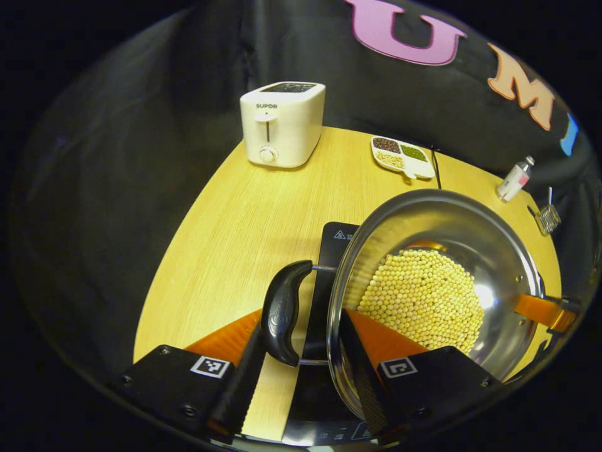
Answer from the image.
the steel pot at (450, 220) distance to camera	17.5 cm
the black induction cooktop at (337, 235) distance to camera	22.7 cm
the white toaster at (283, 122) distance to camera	27.7 cm
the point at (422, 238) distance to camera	19.7 cm
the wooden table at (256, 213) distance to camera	30.7 cm
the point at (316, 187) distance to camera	34.8 cm
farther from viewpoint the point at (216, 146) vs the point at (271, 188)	The point at (216, 146)
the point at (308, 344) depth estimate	15.7 cm
